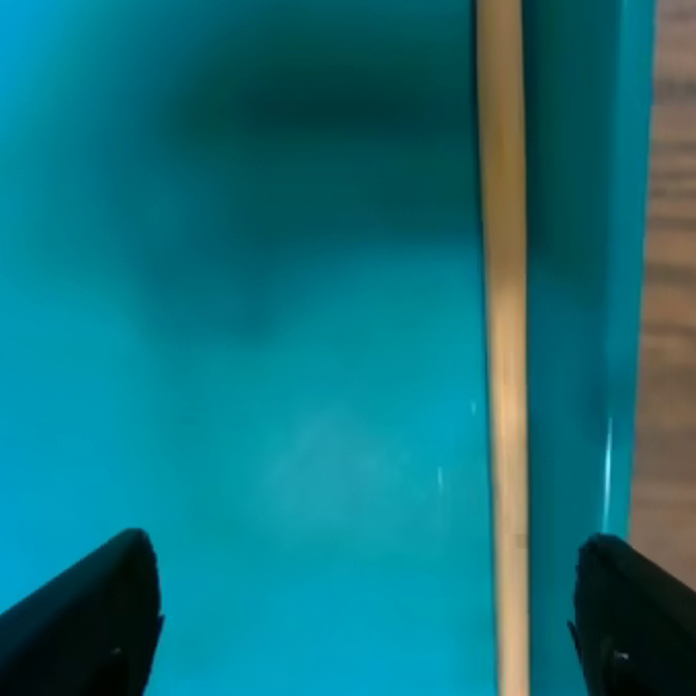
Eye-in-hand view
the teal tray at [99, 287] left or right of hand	left
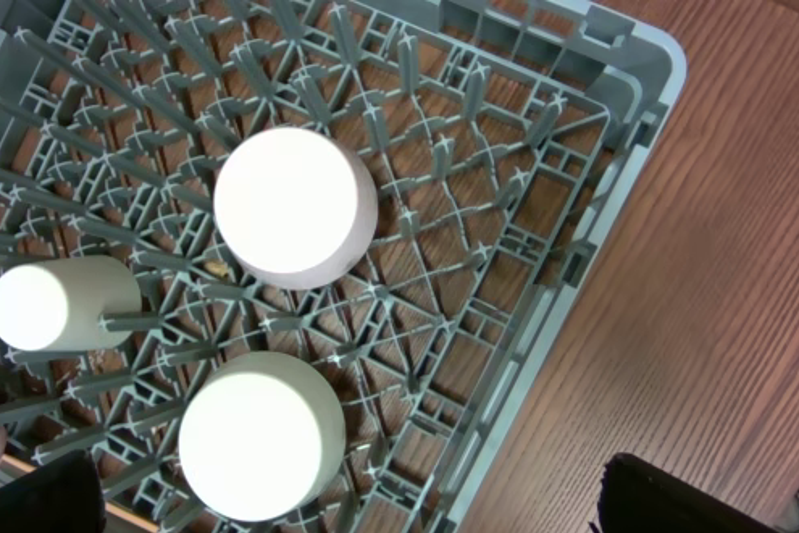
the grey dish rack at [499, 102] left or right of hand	right
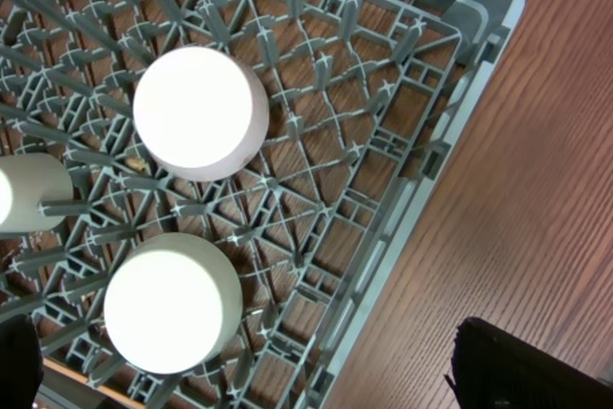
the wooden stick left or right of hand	left
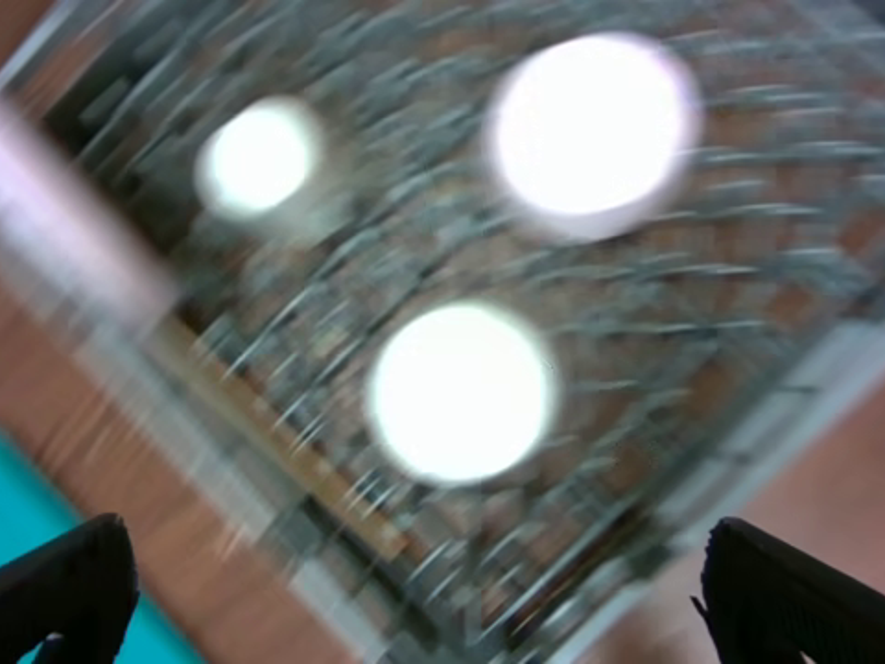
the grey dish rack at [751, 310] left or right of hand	right
